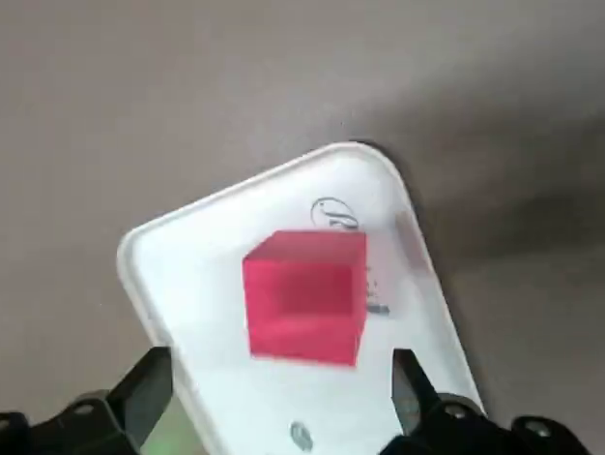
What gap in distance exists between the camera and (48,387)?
0.373 m

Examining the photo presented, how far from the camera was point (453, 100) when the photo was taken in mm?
212

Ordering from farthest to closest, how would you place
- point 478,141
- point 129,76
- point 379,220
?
point 129,76 > point 379,220 > point 478,141

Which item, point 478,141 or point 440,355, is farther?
point 440,355

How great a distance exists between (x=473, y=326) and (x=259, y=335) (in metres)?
0.139

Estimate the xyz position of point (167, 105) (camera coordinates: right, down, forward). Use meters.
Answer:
(-0.093, -0.085, 0.260)

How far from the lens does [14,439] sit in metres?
0.090

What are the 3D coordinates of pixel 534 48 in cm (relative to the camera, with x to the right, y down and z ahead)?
(12.2, -9.4, 19.6)

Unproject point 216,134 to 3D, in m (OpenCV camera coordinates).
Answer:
(-0.058, -0.063, 0.256)

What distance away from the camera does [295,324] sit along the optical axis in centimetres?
20.7

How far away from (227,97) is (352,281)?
146 millimetres

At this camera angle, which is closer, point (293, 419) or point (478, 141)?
point (478, 141)

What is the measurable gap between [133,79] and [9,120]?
0.410 feet

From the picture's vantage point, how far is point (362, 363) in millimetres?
268

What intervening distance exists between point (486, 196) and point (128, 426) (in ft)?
0.688

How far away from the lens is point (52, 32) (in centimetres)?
27.0

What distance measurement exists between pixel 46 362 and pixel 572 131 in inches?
18.40

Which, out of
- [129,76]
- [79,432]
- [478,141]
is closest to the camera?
[79,432]

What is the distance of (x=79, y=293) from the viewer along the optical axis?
329 millimetres

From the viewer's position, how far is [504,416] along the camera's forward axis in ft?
0.824

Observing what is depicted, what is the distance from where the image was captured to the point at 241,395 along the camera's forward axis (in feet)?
1.007

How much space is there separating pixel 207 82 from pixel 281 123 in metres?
0.058
